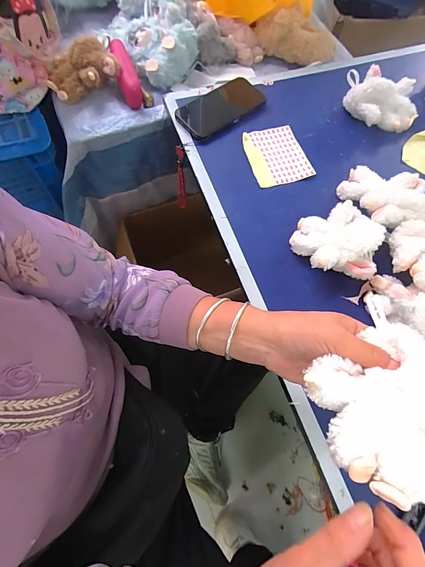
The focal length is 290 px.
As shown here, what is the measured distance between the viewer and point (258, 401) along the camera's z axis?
34.38 inches

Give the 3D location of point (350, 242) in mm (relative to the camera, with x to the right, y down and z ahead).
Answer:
(186, -55, 395)

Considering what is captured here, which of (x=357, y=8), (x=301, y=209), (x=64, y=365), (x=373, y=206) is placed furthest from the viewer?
(x=357, y=8)

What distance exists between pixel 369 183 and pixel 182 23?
45.4 centimetres

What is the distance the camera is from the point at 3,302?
0.223 meters

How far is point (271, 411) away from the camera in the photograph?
86.1 centimetres

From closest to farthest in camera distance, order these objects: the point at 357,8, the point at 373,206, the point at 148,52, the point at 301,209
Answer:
the point at 373,206 < the point at 301,209 < the point at 148,52 < the point at 357,8

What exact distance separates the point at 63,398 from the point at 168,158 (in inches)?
21.64

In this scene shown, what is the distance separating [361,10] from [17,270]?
5.046 ft

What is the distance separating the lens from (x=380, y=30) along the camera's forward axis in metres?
1.158

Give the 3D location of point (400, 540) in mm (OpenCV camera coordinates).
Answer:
(123, 168, 192)

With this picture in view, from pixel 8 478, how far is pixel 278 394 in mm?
756

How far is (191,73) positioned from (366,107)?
344 mm

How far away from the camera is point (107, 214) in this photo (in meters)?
0.691

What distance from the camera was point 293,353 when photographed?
0.870ft

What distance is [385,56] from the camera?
63.6 cm

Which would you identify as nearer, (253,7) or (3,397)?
(3,397)

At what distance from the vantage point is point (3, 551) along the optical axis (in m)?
0.209

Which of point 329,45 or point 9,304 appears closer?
point 9,304

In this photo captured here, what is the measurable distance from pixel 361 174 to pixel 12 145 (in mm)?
600

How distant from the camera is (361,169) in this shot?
0.481 meters

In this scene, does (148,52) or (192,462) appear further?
(192,462)

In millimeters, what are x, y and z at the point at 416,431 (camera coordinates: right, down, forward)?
(139, 100, 199)
